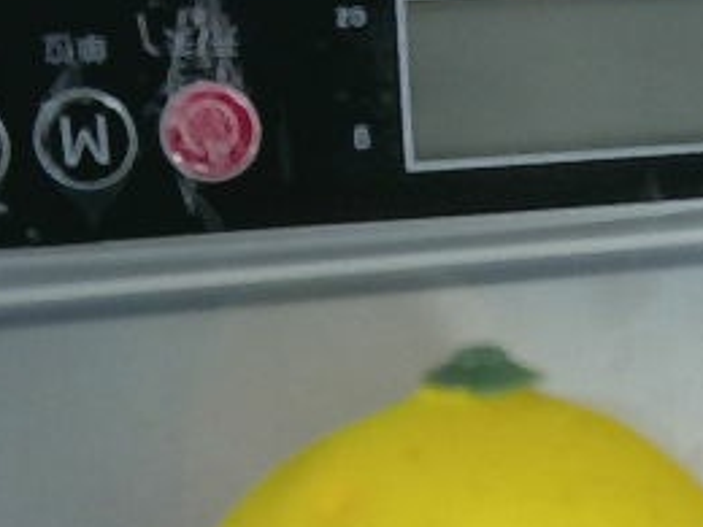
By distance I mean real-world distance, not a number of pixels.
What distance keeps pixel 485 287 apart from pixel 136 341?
41 millimetres

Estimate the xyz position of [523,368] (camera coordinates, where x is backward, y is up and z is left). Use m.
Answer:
(-0.148, -0.012, -0.020)

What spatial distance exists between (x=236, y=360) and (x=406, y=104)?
0.039 m

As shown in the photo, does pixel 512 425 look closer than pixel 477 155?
Yes

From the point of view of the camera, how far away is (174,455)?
0.476 feet

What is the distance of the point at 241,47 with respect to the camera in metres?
0.153

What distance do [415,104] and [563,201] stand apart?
0.075ft

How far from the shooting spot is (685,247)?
149 millimetres

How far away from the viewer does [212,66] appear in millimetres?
153

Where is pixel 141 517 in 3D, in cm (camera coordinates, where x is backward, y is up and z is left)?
(-14.6, -2.9, 2.4)

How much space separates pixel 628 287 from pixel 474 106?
3.0cm

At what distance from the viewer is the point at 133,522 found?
146 millimetres

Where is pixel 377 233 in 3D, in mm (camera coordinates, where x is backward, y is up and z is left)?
(-157, 4, -3)

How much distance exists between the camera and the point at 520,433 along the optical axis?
0.136m

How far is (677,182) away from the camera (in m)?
0.162

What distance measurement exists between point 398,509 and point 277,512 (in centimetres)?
1.5

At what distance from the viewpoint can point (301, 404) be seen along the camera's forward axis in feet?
0.480

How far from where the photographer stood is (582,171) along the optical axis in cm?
16.0

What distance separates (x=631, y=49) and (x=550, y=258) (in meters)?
0.031
